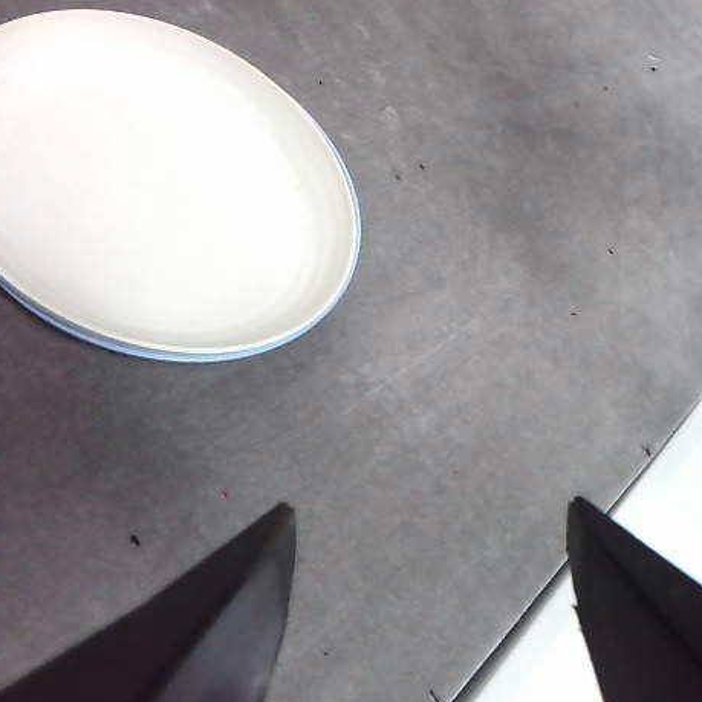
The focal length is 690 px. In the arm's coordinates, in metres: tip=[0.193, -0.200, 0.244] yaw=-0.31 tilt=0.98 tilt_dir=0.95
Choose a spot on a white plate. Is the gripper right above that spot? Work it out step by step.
White plate: pixel (132, 178)
Going straight down, the gripper lands at: (218, 677)
Offset right in the picture ~ -0.085 m
Offset up in the picture ~ 0.236 m
Picture right, in the arm's axes = (cos(yaw), sin(yaw)) = (cos(-0.31), sin(-0.31)) = (0.952, -0.305)
Picture up, in the arm's axes = (-sin(yaw), cos(yaw)) = (0.305, 0.952)
Move = offset right * picture right + offset up * picture up = -0.085 * (0.952, -0.305) + 0.236 * (0.305, 0.952) = (-0.009, 0.251) m
New position = tip + move = (0.193, -0.200) + (-0.009, 0.251) = (0.184, 0.051) m
Distance to move = sqrt((-0.009)**2 + 0.251**2) = 0.251 m
Lined up (within 0.02 m)? 0.251 >= 0.02, so no
